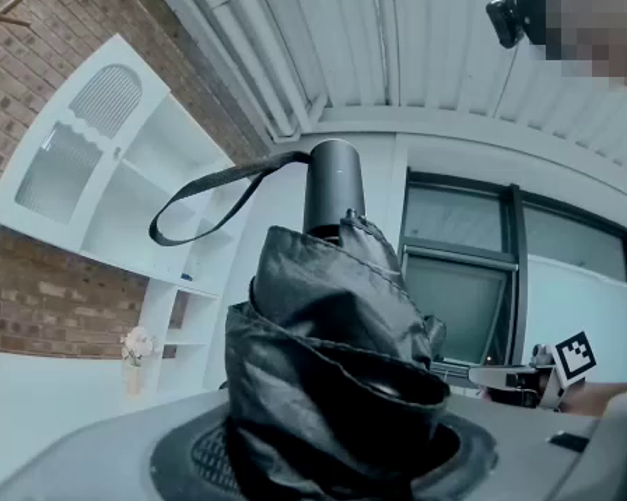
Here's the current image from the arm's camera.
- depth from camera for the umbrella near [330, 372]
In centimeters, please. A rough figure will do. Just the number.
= 6
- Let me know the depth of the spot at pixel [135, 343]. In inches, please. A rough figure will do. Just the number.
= 24
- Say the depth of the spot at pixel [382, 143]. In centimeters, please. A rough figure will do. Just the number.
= 156
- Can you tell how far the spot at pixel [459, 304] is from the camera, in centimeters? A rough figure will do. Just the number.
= 134
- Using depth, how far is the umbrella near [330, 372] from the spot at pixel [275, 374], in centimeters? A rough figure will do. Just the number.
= 2
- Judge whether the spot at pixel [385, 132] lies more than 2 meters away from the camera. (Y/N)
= N
